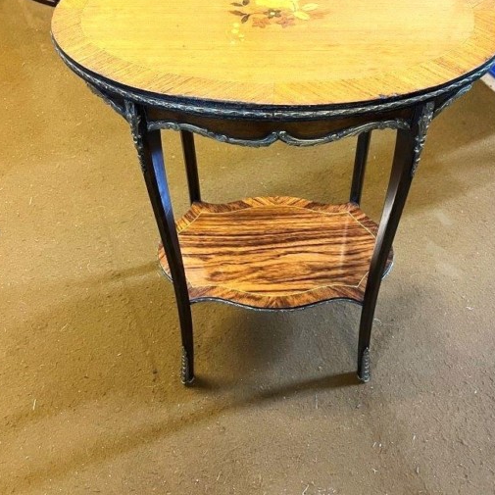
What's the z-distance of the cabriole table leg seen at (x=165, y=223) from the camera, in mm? 1578
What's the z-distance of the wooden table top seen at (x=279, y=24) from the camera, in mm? 1489
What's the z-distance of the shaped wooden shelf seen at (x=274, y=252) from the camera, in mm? 1837
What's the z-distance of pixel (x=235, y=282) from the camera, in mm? 1768
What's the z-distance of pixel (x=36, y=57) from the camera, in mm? 2729
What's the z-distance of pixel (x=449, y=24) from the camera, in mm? 1482
